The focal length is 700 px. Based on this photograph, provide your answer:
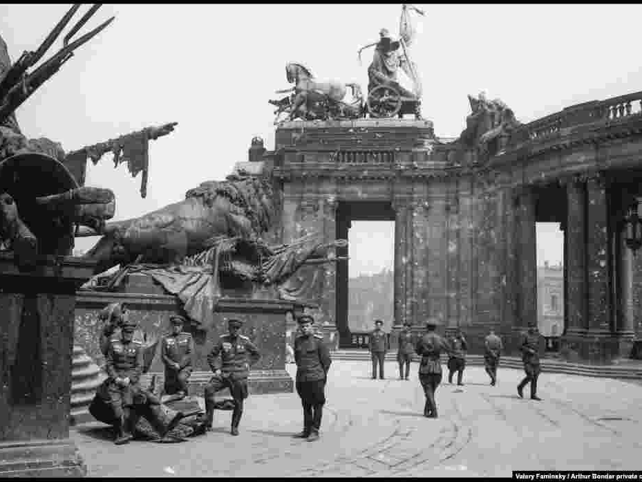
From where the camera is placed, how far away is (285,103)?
36148mm

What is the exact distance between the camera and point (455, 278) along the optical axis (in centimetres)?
3028

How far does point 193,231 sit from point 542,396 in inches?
325

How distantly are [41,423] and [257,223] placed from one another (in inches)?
353

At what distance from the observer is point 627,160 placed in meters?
23.4

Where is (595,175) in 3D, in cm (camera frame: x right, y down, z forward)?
(959, -230, 2444)

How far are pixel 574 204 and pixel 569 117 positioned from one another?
3.20 m

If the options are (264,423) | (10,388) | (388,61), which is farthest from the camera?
(388,61)

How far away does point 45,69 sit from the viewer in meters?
6.18

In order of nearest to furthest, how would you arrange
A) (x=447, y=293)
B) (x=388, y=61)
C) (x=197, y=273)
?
(x=197, y=273)
(x=447, y=293)
(x=388, y=61)

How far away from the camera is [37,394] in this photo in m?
6.37

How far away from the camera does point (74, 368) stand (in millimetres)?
10166

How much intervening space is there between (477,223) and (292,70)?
41.2 ft

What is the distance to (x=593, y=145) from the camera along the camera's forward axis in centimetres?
2438

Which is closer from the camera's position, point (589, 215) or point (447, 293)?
point (589, 215)

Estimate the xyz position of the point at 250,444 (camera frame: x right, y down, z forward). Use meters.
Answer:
(-0.84, 2.41, 8.34)

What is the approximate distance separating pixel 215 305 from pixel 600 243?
53.2ft

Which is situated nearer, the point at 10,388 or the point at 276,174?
the point at 10,388

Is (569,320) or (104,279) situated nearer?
(104,279)

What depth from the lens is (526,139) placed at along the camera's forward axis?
1094 inches

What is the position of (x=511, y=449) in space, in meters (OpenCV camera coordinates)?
(2.32, 2.54, 8.56)

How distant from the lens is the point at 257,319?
13781mm

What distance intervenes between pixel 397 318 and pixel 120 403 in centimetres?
2289
